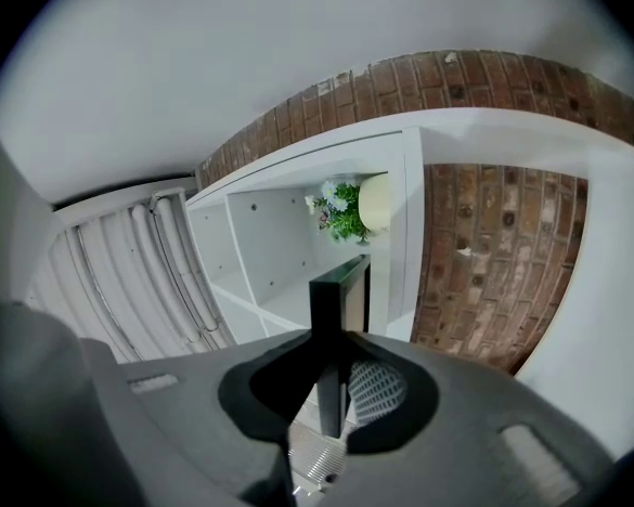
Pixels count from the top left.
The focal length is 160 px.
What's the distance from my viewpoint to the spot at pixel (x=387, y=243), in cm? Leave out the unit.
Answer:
39.4
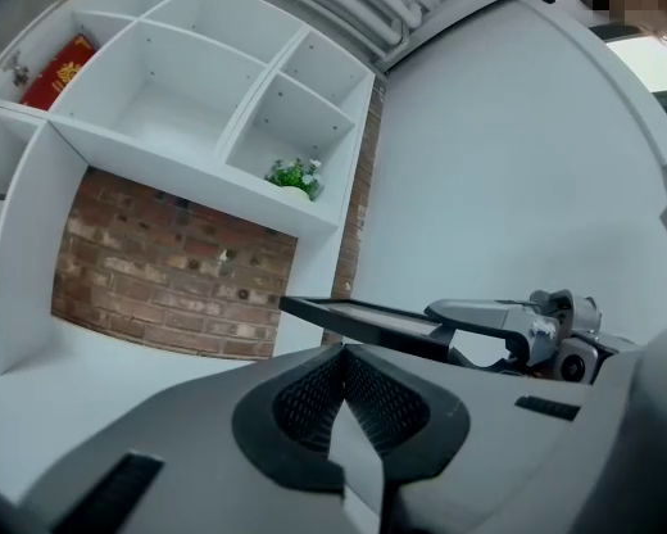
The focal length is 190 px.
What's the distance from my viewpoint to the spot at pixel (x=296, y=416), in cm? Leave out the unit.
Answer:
7.1
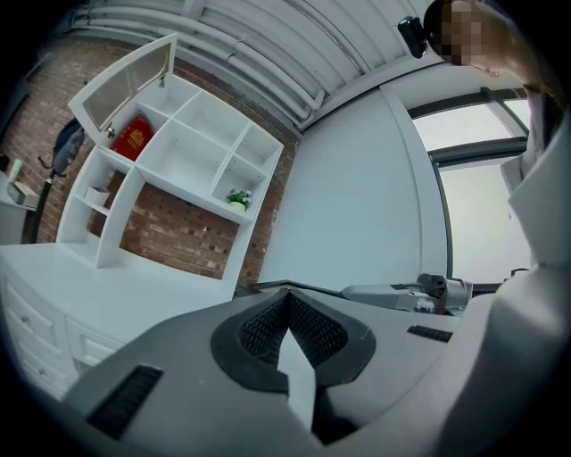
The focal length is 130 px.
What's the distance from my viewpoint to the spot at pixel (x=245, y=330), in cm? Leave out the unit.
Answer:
6.0
